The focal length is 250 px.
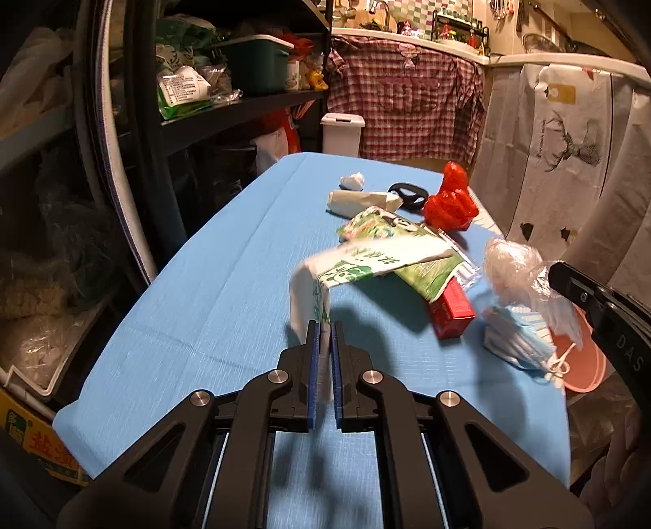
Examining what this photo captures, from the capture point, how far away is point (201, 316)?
208mm

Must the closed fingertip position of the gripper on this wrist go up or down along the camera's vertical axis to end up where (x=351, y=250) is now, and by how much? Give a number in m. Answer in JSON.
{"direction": "up", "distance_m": 0.043}

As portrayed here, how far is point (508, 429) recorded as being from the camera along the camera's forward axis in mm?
132

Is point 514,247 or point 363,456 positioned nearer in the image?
point 363,456

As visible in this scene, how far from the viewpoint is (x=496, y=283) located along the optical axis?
0.541 ft

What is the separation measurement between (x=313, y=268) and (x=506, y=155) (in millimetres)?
1015

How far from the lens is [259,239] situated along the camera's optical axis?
30.2 cm

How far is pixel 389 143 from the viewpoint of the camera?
3.809 ft

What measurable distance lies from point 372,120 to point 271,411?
1318mm

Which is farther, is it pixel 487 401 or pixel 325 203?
pixel 325 203

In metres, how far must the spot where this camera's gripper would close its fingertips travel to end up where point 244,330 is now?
0.103

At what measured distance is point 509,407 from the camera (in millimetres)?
148

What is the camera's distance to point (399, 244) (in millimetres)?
141

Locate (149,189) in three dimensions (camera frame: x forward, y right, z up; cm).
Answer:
(22.2, -20.0, 8.6)

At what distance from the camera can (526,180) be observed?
1.855ft

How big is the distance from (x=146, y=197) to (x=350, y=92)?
1166 mm

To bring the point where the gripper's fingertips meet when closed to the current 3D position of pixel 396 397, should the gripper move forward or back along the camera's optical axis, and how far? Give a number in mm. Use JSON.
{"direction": "back", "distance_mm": 64}

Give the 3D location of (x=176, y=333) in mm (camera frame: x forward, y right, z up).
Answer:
(191, -135, -62)

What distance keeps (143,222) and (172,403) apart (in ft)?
0.744

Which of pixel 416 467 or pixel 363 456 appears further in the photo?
pixel 363 456

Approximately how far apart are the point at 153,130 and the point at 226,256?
0.565 ft

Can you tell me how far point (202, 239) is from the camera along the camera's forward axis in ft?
0.971

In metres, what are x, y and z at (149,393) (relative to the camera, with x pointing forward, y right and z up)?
(0.144, -0.141, -0.103)

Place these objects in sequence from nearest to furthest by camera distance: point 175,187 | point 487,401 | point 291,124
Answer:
point 487,401 → point 175,187 → point 291,124

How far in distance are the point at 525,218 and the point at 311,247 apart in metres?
0.710

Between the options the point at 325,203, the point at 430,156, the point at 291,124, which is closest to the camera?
the point at 325,203

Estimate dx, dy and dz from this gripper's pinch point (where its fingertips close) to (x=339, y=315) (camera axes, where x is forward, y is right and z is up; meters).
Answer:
(0.094, 0.012, -0.011)
